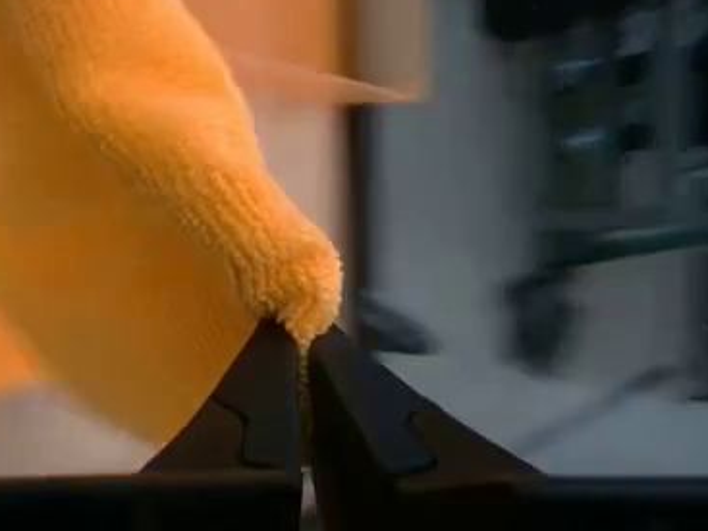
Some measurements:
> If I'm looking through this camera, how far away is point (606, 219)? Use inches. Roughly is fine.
94 inches
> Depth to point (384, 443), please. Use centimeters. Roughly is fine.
7 centimeters
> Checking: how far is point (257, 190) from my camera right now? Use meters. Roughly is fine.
0.11 meters
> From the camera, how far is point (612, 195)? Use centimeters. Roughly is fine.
237 centimeters
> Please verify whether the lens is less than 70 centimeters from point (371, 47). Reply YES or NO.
YES
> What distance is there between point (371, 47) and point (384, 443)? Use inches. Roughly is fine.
16 inches
